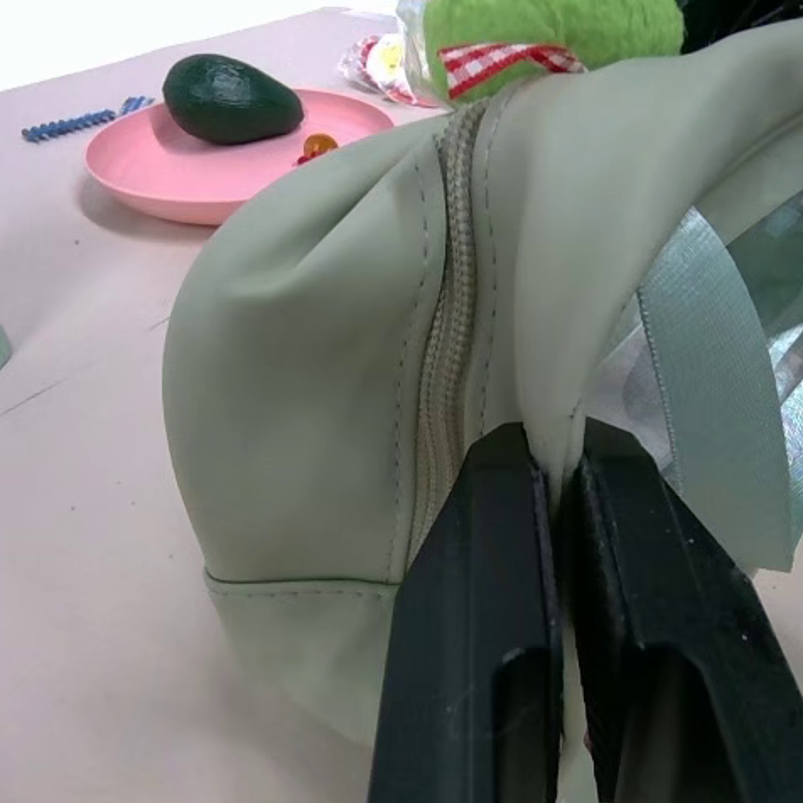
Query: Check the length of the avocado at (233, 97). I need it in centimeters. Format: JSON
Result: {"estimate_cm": 8.4}
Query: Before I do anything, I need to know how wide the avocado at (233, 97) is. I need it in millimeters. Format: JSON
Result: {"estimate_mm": 55}
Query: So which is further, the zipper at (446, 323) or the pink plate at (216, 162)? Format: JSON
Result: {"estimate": "pink plate"}
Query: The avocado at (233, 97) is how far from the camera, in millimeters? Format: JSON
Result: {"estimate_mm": 413}
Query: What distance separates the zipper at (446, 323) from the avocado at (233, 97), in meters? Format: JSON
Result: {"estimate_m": 0.389}
